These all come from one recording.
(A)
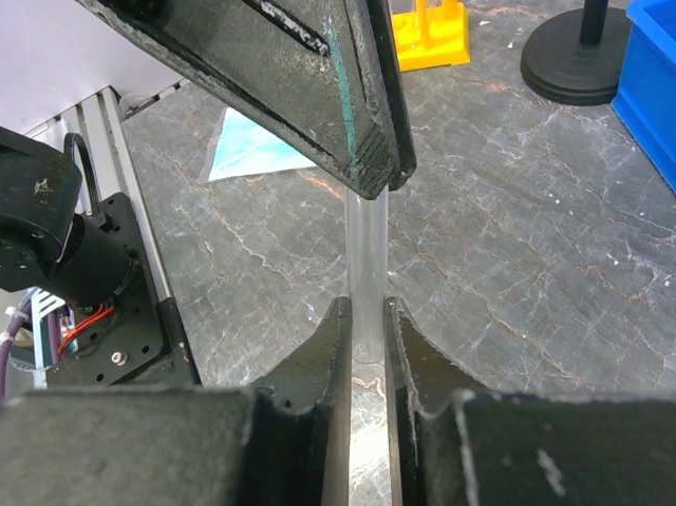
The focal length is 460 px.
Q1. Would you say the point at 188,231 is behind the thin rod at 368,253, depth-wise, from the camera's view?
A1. Yes.

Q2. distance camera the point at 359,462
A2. The estimated depth of the point at 359,462 from the camera is 27.7 cm.

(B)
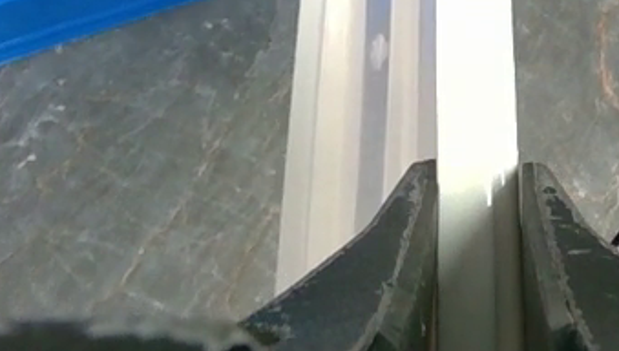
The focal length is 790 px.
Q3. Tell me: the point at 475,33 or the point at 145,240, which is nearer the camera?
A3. Of the two, the point at 475,33 and the point at 145,240, the one nearest the camera is the point at 475,33.

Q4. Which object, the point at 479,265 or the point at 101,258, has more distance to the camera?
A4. Between the point at 479,265 and the point at 101,258, the more distant from the lens is the point at 101,258.

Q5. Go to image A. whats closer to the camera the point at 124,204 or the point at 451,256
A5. Comparing the point at 124,204 and the point at 451,256, the smaller distance from the camera belongs to the point at 451,256.

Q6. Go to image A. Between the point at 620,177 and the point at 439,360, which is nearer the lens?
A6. Between the point at 620,177 and the point at 439,360, the nearer to the camera turns out to be the point at 439,360.

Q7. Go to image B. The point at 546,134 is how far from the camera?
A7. As far as I can tell, the point at 546,134 is 53.4 cm from the camera.

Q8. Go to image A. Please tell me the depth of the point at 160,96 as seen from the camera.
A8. From where the picture was taken, the point at 160,96 is about 58.8 cm away.

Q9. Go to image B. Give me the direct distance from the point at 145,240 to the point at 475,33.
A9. The point at 145,240 and the point at 475,33 are 37.0 cm apart.

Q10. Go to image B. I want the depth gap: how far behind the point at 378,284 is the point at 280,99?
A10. Along the depth axis, the point at 280,99 lies beyond the point at 378,284 by 42.0 cm.

